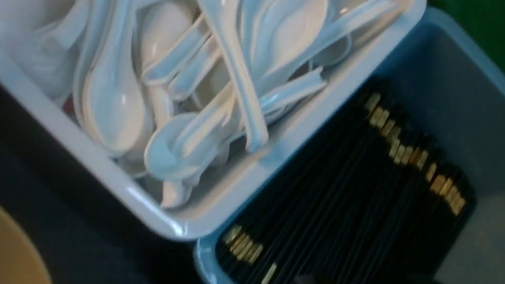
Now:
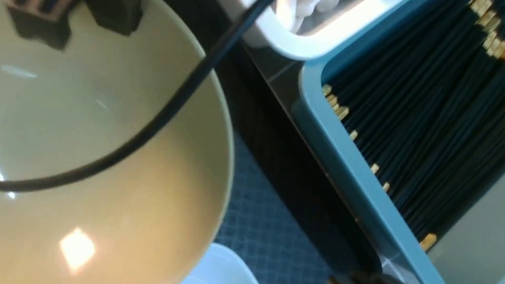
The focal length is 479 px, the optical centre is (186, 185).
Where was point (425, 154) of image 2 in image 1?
[350, 275]
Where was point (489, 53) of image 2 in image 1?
[396, 161]
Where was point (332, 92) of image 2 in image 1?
[243, 230]
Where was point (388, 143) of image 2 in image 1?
[310, 271]
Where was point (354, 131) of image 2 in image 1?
[273, 264]
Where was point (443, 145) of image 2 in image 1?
[366, 262]
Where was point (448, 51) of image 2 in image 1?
[354, 168]
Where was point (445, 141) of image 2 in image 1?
[367, 258]
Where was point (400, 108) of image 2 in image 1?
[316, 233]
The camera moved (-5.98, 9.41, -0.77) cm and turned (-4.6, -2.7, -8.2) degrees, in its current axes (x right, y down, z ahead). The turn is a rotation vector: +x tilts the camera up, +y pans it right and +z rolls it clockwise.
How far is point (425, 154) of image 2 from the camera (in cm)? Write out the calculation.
In image 1: (350, 275)
Lens distortion: small
Corrected for the turn = (350, 275) rotated by (4.6, 2.7, 8.2) degrees = (361, 261)
Shift in y = 261 − 154 = 107 px
Pixels from centre = 261 − 185 = 76 px
Depth = (focal length × move down − pixels from centre × move ahead) ÷ shift = (479 × 9.41 − 76 × (-0.77)) ÷ 107 = (4507.39 − (-58.52)) ÷ 107 = 4565.91 ÷ 107 = 42.7 cm
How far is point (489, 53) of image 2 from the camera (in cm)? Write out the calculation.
In image 1: (396, 161)
Lens distortion: small
Corrected for the turn = (396, 161) rotated by (4.6, 2.7, 8.2) degrees = (429, 154)
Shift in y = 154 − 53 = 101 px
Pixels from centre = 154 − 185 = -31 px
Depth = (focal length × move down − pixels from centre × move ahead) ÷ shift = (479 × 9.41 − (-31) × (-0.77)) ÷ 101 = (4507.39 − 23.87) ÷ 101 = 4483.52 ÷ 101 = 44.4 cm
